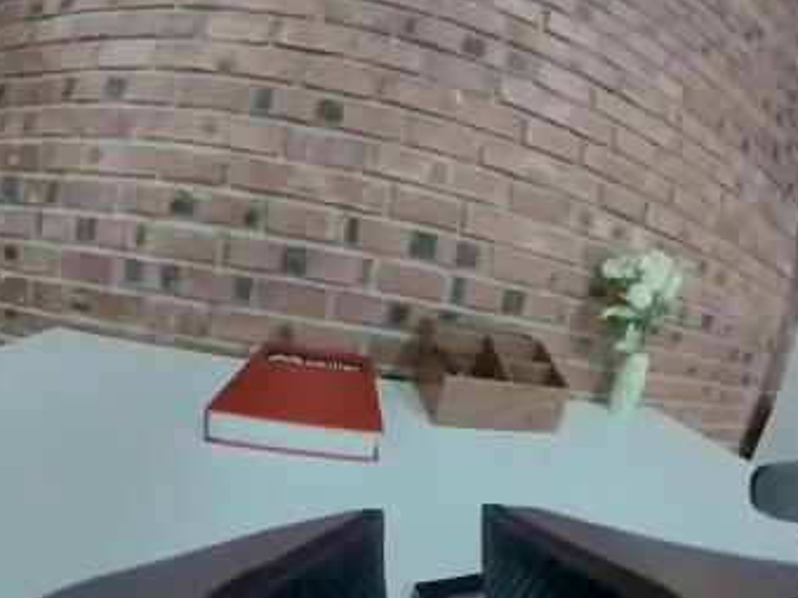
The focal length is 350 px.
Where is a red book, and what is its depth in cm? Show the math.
Location: (293, 401)
Opposite edges: (222, 391), (377, 409)
Apparent span = √((377 - 222)² + (409 - 391)²) = 156 px
Physical span ≈ 16.1 cm
Depth = focal length · physical span / apparent span = 350 · 16.1 / 156 = 36.1 cm
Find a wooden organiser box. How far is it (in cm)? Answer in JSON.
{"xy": [455, 373], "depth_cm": 43.6}
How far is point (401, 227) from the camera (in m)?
0.529
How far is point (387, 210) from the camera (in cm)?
51.8
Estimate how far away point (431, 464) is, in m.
0.352
